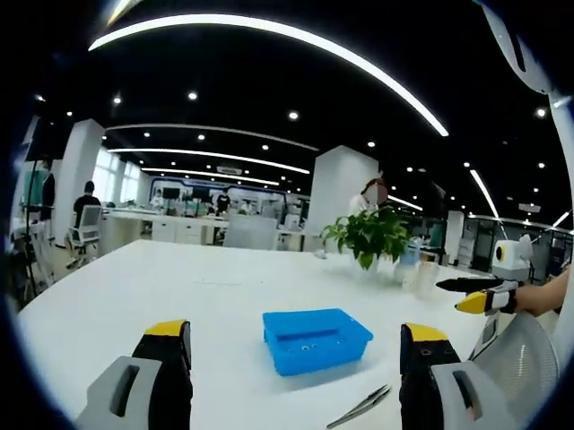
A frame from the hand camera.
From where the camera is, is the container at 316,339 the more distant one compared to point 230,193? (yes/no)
no
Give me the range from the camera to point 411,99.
1237 millimetres
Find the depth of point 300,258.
1098 millimetres
